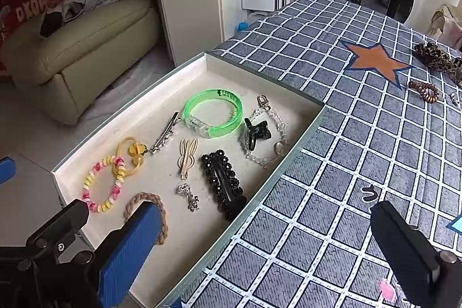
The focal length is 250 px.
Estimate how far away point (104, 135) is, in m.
0.278
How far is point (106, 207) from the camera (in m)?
0.230
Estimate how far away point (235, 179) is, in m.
0.257
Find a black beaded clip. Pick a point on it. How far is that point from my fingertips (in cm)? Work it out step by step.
Where the fingertips would meet: at (266, 202), depth ≈ 12.9 cm
Black beaded clip: at (223, 182), depth ≈ 25.5 cm
Ahead = object depth - fingertip depth = 25.5 - 12.9 = 12.6 cm
Right of the fingertips ≈ -4.4 cm
Down from the fingertips ≈ 1.5 cm
Distance = √(ahead² + right² + down²) = √(12.6² + (-4.4)² + 1.5²) = 13.4 cm
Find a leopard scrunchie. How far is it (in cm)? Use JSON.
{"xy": [436, 57], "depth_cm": 40.6}
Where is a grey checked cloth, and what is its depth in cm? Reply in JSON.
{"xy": [373, 140], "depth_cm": 30.7}
